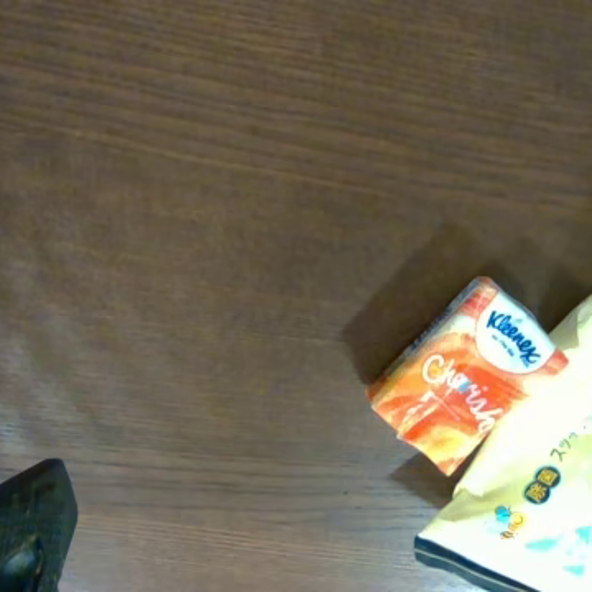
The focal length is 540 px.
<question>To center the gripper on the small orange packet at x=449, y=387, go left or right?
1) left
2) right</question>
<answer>2</answer>
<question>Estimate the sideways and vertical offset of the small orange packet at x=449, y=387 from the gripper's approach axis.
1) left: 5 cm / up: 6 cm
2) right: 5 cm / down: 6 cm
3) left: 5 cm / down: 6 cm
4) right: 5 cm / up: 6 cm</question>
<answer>2</answer>
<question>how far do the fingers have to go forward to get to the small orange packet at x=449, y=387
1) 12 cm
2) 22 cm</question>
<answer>1</answer>
